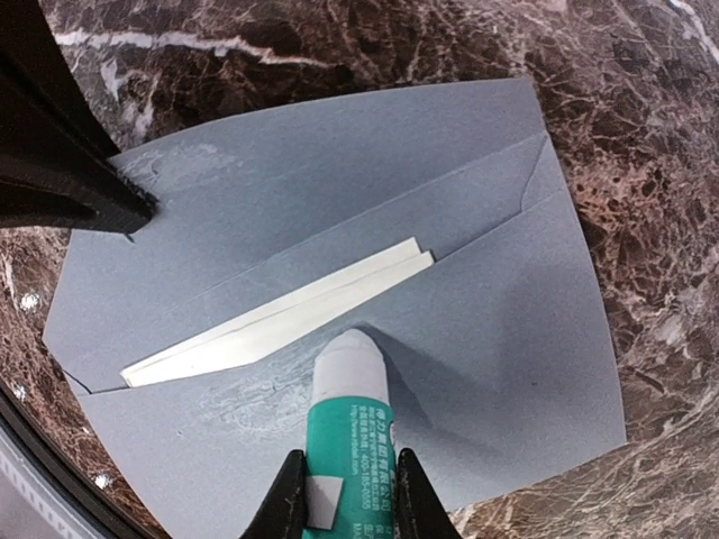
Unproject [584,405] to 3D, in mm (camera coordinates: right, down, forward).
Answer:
(77, 44, 104)

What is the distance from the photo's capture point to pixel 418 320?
0.108m

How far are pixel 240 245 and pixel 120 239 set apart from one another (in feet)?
0.158

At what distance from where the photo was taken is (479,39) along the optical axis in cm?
9.1

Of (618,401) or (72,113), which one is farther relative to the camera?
(618,401)

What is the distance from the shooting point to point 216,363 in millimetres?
125

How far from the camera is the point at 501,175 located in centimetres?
9.6

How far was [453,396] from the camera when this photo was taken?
0.111m

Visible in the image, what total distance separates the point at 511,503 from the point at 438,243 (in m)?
0.103

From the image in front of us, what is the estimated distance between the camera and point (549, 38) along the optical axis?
86 mm

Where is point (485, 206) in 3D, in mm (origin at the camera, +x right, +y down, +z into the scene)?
(37, -17, 98)

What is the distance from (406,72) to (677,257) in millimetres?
101

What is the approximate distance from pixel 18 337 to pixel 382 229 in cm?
20.4

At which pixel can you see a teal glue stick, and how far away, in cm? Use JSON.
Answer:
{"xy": [351, 432], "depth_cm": 8.3}

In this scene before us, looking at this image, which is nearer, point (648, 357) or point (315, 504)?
point (315, 504)

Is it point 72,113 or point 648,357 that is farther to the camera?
point 648,357

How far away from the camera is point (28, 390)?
16.4cm

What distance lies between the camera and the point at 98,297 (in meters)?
0.131
